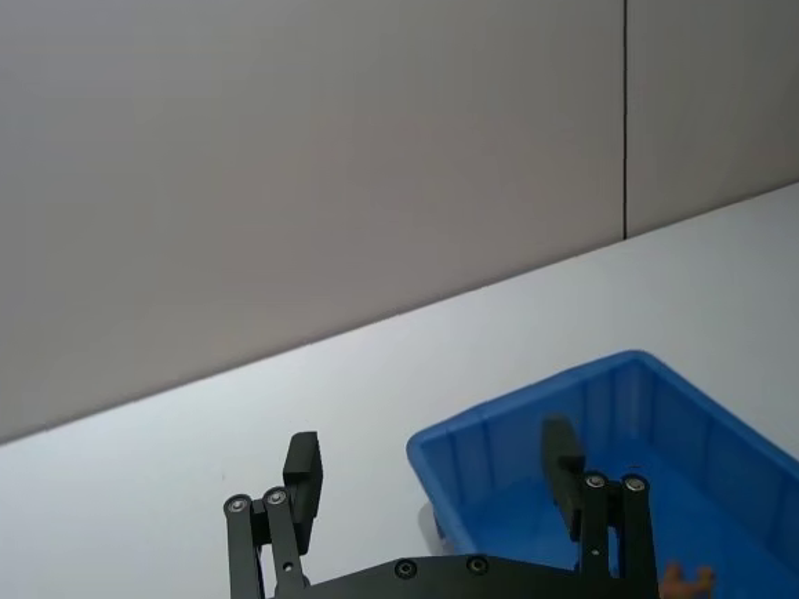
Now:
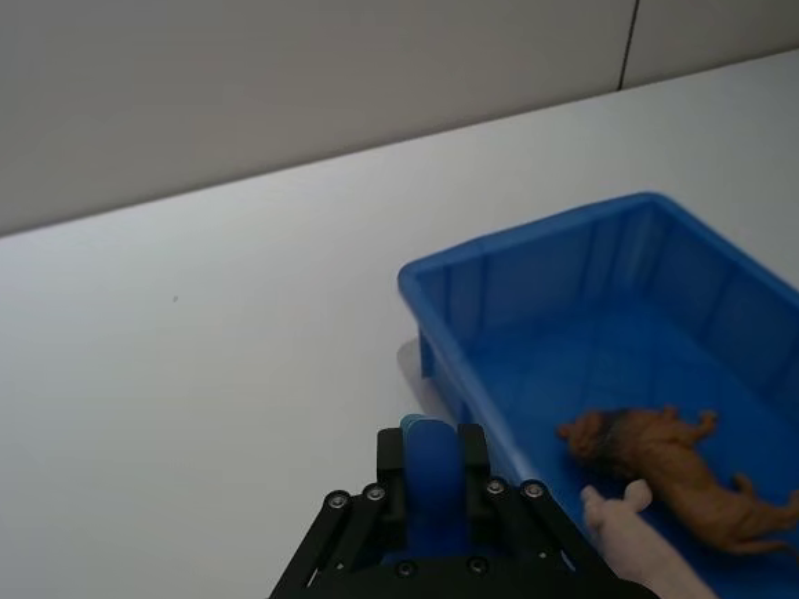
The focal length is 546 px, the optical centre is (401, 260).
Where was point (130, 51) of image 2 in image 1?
[193, 259]
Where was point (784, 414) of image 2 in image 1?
[791, 568]
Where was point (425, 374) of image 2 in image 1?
[441, 536]
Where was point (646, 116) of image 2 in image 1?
[651, 263]
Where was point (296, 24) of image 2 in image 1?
[326, 222]
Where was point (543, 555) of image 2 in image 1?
on the gripper
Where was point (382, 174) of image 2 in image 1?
[408, 339]
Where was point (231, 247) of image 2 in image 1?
[274, 417]
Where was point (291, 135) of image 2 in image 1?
[327, 311]
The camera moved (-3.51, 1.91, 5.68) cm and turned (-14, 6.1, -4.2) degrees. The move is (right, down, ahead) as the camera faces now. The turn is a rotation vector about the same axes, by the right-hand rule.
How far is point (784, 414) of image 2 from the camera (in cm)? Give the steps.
Same point in image 1: (791, 568)
Lens distortion: small
With the camera's turn undone = (791, 568) rotated by (14, -6.1, 4.2) degrees = (662, 419)
Disparity in x = 662 − 784 = -122 px
Pixels from centre = 662 − 401 = 261 px
Depth = (focal length × move right − pixels from centre × move ahead) ÷ disparity = (546 × (-3.51) − 261 × 5.68) ÷ (-122) = (-1916.46 − 1482.48) ÷ (-122) = -3398.94 ÷ (-122) = 27.9 cm
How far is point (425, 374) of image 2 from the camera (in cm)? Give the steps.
Same point in image 1: (441, 536)
Lens distortion: small
With the camera's turn undone = (441, 536) rotated by (14, -6.1, 4.2) degrees = (368, 384)
Disparity in x = 368 − 425 = -57 px
Pixels from centre = 368 − 401 = -33 px
Depth = (focal length × move right − pixels from centre × move ahead) ÷ disparity = (546 × (-3.51) − (-33) × 5.68) ÷ (-57) = (-1916.46 − (-187.44)) ÷ (-57) = -1729.02 ÷ (-57) = 30.3 cm
